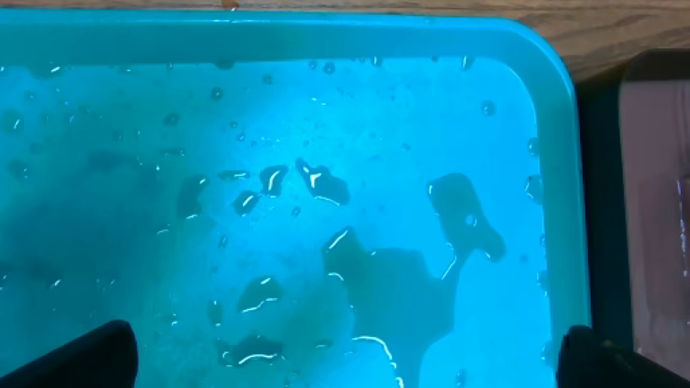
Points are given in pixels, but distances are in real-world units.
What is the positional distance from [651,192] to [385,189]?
0.562 feet

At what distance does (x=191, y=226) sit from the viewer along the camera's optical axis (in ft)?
0.587

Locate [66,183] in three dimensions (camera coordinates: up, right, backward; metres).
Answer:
(0.004, -0.106, -0.165)

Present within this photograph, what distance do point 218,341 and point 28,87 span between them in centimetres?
12.2

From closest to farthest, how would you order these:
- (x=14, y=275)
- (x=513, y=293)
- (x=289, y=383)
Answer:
1. (x=14, y=275)
2. (x=289, y=383)
3. (x=513, y=293)

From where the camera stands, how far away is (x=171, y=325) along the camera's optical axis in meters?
0.177

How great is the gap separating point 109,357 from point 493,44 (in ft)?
0.663

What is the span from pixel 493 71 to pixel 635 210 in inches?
4.85

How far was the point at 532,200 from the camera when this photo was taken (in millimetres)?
231

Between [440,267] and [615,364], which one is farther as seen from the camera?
[440,267]

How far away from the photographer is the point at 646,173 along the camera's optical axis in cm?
25.4

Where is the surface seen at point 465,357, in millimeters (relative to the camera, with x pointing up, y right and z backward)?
(-82, 61, -219)

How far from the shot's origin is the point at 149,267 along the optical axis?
0.573ft

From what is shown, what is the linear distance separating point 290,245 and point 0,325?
111mm

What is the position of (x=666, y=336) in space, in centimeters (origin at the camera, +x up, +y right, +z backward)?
(-8.7, 19.7, -26.3)

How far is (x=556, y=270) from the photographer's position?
23.1 cm

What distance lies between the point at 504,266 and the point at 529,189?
4.3 centimetres

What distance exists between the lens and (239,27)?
0.562ft

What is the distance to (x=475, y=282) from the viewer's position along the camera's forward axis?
22.0 centimetres

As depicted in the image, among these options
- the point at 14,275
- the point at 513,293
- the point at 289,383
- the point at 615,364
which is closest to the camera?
the point at 615,364

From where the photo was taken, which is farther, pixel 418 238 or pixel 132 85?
pixel 418 238

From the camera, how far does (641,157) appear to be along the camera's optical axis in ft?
0.828

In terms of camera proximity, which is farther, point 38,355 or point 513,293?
point 513,293
